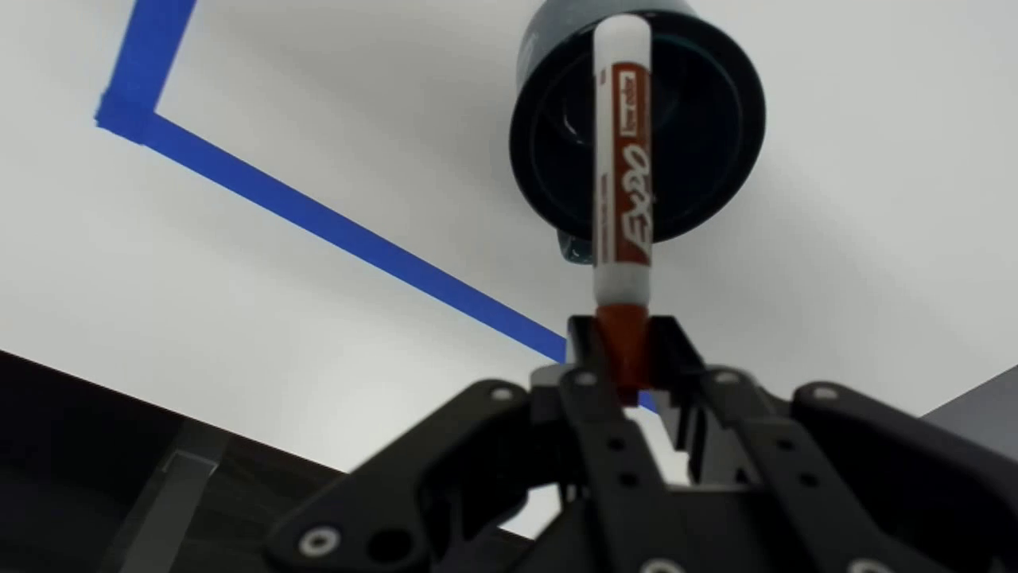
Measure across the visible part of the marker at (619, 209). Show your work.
Actual size ≈ 1.7 cm
Endpoints: (594, 209), (651, 209)
Size in the image = 651 - 594 = 57 px
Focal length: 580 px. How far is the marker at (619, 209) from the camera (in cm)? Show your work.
Distance = focal length × actual size / size in the image = 580 × 1.7 / 57 = 17.3 cm
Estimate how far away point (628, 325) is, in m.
0.165
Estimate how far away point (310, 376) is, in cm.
46.8
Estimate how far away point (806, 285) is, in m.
0.411
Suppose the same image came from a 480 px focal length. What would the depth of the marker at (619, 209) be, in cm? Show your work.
Distance = focal length × actual size / size in the image = 480 × 1.7 / 57 = 14.3 cm
